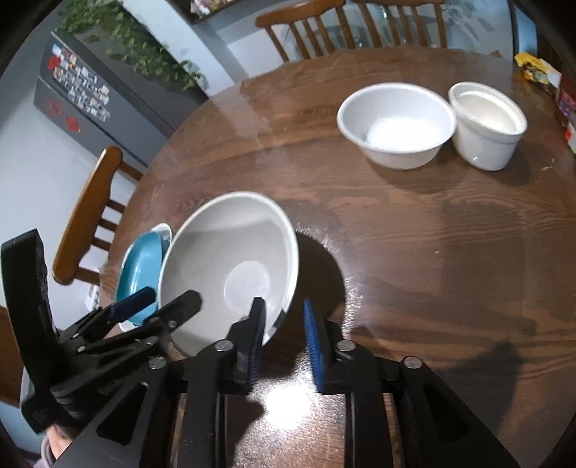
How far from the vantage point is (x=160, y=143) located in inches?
41.04

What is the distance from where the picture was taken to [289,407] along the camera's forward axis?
0.491ft

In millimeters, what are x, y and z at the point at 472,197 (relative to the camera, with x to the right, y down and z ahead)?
(173, -45, 148)

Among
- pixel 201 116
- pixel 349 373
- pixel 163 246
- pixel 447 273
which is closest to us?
pixel 349 373

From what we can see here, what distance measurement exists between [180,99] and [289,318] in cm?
140.4

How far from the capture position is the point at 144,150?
43.14 inches

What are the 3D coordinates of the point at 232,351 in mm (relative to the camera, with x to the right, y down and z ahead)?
(-20, 40, 76)

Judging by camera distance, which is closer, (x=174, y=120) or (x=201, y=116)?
(x=201, y=116)

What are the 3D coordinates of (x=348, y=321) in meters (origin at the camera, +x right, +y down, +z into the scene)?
(0.048, 0.059, 0.162)

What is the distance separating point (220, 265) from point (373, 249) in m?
0.143

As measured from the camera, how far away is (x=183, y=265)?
0.197 m

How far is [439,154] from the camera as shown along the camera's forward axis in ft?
0.583

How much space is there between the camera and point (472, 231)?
140 millimetres

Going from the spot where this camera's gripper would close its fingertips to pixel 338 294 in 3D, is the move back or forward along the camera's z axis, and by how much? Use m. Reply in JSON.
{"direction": "forward", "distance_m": 0.045}

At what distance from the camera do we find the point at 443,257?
0.480 ft

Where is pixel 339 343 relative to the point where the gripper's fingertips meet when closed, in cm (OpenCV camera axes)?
(2.0, 0.2, -5.0)

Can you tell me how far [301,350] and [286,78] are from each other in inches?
19.21

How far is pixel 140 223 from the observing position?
0.381 metres

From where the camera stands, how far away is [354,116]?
19.7 centimetres

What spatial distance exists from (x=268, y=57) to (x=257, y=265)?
139.0 cm

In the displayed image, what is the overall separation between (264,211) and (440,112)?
195mm

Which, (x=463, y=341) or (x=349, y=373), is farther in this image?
(x=463, y=341)

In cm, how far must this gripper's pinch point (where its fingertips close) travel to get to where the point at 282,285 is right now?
4.9

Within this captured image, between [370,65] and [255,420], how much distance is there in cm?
54.3

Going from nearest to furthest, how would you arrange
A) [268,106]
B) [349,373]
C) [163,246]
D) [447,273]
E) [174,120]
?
[349,373], [447,273], [163,246], [268,106], [174,120]

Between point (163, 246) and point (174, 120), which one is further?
point (174, 120)

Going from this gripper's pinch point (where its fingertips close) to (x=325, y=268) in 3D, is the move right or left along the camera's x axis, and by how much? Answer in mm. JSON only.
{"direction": "right", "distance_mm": 32}
